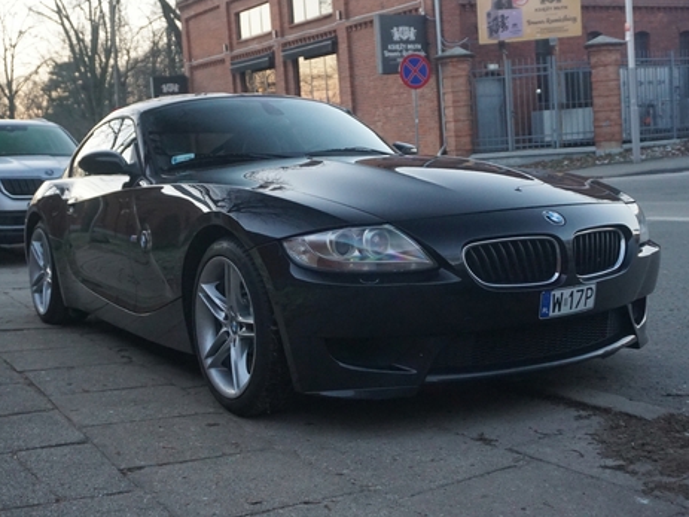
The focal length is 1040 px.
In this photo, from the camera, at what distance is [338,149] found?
231 inches

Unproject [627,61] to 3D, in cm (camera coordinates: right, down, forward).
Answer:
(788, -548, 2854)

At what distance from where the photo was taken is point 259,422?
4465mm

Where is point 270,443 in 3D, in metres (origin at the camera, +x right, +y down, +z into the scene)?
(-0.30, 0.74, 4.17)

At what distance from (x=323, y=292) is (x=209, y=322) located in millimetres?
932

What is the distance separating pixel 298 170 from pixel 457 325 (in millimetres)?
1348

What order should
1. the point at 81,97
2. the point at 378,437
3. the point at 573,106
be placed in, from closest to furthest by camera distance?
the point at 378,437, the point at 573,106, the point at 81,97

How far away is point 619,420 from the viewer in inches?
169

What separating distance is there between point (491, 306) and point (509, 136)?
25390 millimetres

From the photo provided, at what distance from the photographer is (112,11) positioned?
49.7m

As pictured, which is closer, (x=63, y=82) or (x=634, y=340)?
(x=634, y=340)

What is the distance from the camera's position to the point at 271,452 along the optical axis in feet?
13.3

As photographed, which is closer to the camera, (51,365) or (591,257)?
(591,257)

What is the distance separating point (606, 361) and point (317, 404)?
1658 mm

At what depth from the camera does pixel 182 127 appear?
586cm

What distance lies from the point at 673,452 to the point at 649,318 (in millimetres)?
2716

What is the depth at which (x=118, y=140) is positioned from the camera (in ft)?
20.8

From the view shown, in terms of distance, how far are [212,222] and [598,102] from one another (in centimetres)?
2490

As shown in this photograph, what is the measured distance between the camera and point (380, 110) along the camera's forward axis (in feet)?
114

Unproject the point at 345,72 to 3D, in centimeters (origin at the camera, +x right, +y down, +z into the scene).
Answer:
(5, -651, 3618)

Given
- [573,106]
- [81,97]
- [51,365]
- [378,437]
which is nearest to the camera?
[378,437]

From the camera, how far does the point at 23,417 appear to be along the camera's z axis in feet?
15.0
